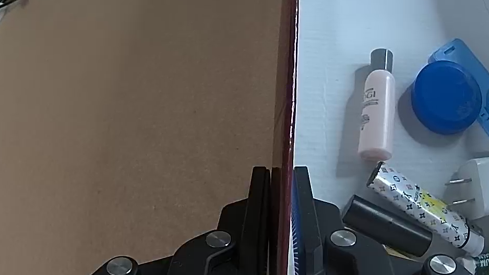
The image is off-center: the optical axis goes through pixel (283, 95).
Determine the vector, in millimeters, from the camera's origin to the patterned tube, with components along x right, y down, z forward.
75, 60, 152

Tell me the x, y and z of the blue round lid as seen from the camera, in millimeters, with x right, y down, z forward.
105, 3, 187

camera frame is x right, y down, z forward. where is the pink bottle, in millimeters?
55, 11, 183

